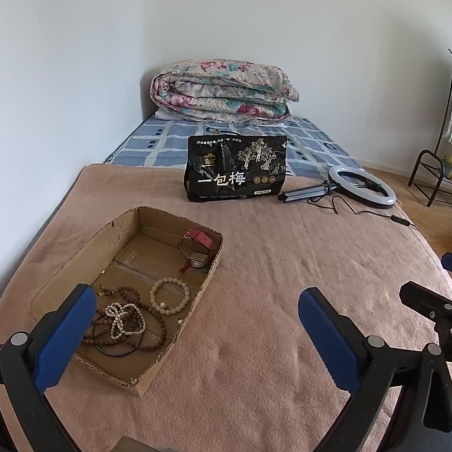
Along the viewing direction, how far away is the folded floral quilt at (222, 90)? 108.1 cm
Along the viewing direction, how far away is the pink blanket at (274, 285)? 36.8 cm
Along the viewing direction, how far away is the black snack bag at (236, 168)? 53.5 cm
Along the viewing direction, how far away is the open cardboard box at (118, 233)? 39.5 cm
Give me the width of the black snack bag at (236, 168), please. 15.0 cm
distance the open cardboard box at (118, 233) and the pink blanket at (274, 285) 26.7 cm
